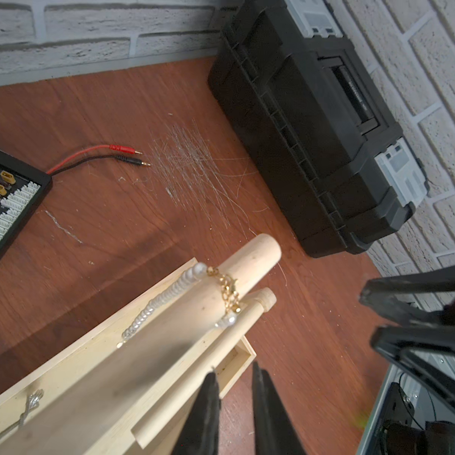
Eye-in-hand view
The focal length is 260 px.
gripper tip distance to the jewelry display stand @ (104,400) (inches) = 1.8
